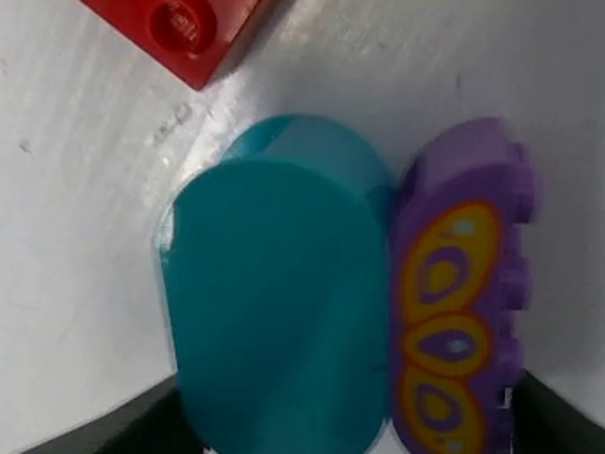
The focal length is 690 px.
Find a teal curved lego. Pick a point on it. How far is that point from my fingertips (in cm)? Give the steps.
Where the fingertips would meet: pixel (355, 378), depth: about 14.9 cm
Teal curved lego: pixel (274, 249), depth: about 11.1 cm
Forward = object depth - fingertip depth = 11.1 - 14.9 = -3.8 cm
Right of the fingertips: about -1.2 cm
Down from the fingertips: about -2.5 cm
Distance = sqrt(forward^2 + right^2 + down^2) = sqrt((-3.8)^2 + (-1.2)^2 + (-2.5)^2) = 4.7 cm
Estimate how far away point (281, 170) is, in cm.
10.5
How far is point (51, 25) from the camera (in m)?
0.130
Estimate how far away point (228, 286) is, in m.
0.114
